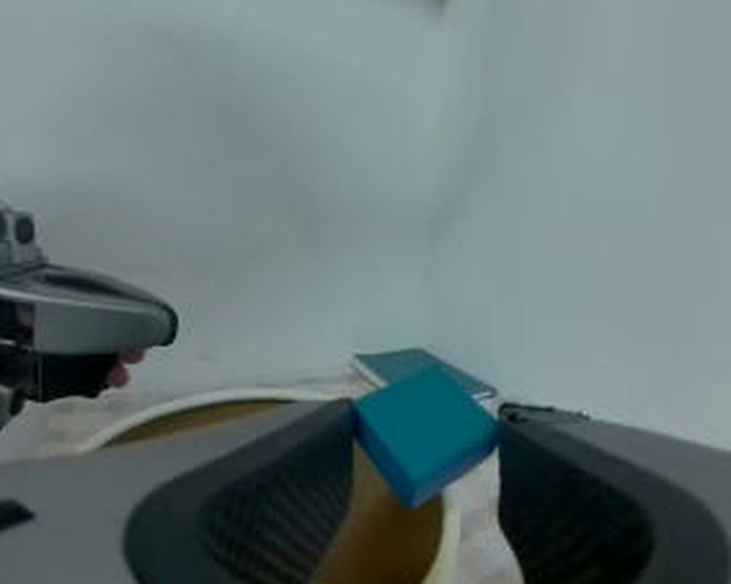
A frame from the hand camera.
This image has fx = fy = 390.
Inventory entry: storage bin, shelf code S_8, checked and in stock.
Give me the range from the camera to the point at (647, 342). Measure in inches. Format: JSON
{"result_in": 15.8}
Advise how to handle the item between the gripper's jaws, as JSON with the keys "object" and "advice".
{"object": "blue block", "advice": "Keep a steady, moderate grip on opposite sides and lower it gently before opening the jaws."}
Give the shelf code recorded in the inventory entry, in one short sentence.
The shelf code is S_8.
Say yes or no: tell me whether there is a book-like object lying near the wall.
Yes, there is.
Tell me the distance from the viewpoint to the blue block at (422, 430). Measure in inches. Format: JSON
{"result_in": 4.4}
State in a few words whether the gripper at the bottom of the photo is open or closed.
Partly open, gripping an object
